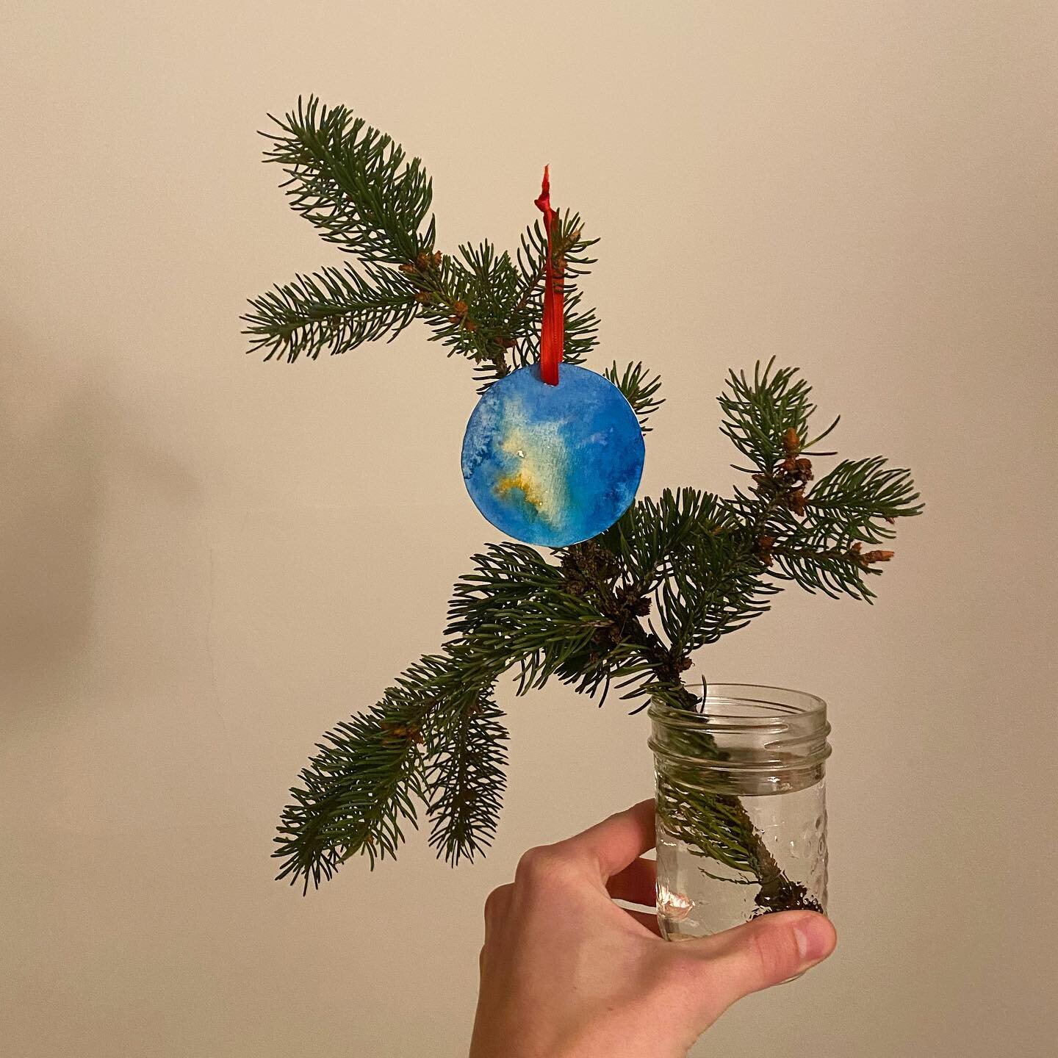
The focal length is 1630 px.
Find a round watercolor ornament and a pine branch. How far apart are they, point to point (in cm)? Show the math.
Round watercolor ornament: at (553, 455), depth: about 57.4 cm
Pine branch: at (516, 586), depth: about 61.2 cm
Gap in the image plane: about 4.9 cm
Depth gap = 61.2 - 57.4 = 3.8 cm
Distance = sqrt(gap in the image plane^2 + depth gap^2) = sqrt(4.9^2 + 3.8^2) = 6.2 cm
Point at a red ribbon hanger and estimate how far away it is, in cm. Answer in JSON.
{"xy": [551, 296], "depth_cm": 57.6}
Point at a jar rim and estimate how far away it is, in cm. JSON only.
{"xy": [743, 696], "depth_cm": 69.4}
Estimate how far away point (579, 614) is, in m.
0.599
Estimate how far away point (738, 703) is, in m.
0.692
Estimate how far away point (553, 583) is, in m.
0.606
